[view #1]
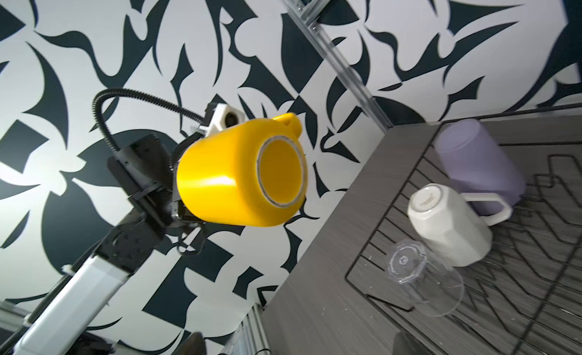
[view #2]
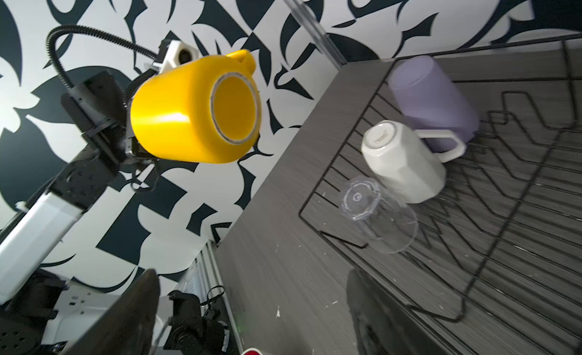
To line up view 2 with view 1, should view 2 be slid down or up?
down
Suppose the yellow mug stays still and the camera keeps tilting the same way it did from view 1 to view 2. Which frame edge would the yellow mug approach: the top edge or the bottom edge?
the top edge
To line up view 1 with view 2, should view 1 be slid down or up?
up
